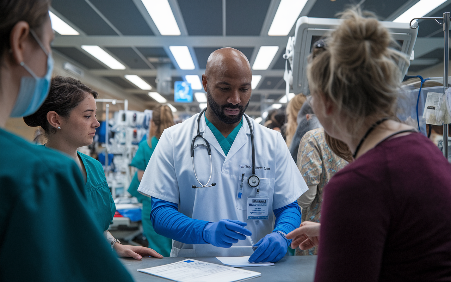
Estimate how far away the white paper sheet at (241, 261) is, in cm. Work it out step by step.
Endpoints: (215, 257), (274, 264)
Actual span: about 22.5 cm
Span in pixels = sqrt((274 - 215)^2 + (264 - 257)^2) = 59 px
Focal length: about 310 px
Distance = focal length * actual span / span in pixels = 310 * 22.5 / 59 = 118.2 cm
